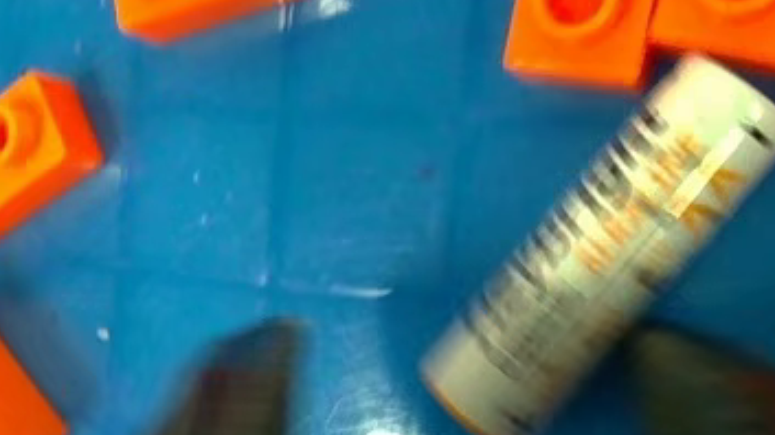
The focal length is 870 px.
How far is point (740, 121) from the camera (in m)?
0.095
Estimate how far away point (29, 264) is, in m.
0.145
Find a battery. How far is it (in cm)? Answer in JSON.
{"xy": [607, 277], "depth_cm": 10.1}
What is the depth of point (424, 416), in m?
0.118
